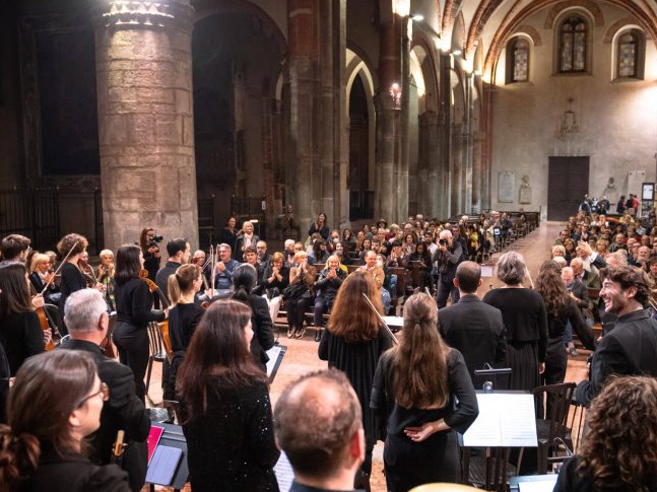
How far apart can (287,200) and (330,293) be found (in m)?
7.20

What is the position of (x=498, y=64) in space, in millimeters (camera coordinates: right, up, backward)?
(10299, 11031, -39616)

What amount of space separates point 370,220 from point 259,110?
351 inches

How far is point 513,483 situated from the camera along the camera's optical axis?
8.79ft

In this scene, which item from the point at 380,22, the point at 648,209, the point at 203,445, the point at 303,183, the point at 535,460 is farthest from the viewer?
the point at 648,209

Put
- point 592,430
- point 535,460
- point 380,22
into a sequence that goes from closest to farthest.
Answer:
1. point 592,430
2. point 535,460
3. point 380,22

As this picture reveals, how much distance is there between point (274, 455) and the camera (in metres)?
2.99

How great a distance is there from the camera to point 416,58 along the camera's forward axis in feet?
95.1

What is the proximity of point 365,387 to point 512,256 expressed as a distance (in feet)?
5.11

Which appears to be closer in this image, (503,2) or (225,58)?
(225,58)

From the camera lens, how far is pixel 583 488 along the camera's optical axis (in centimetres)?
211

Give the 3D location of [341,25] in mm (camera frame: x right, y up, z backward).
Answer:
(345, 5438, -16471)

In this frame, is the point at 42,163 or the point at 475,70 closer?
the point at 42,163

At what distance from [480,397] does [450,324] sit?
2.67 ft

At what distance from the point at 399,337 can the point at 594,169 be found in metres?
37.6

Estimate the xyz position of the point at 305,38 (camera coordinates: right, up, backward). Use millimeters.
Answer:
(-531, 4918, -15838)

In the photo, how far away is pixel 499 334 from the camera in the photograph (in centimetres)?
428

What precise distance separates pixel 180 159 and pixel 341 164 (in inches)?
326

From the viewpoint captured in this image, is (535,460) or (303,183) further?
(303,183)

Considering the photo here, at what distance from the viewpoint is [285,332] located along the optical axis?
10.1 meters

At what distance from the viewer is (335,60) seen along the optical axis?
1642 centimetres

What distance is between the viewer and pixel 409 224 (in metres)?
17.0

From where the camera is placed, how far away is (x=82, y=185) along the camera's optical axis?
59.7ft
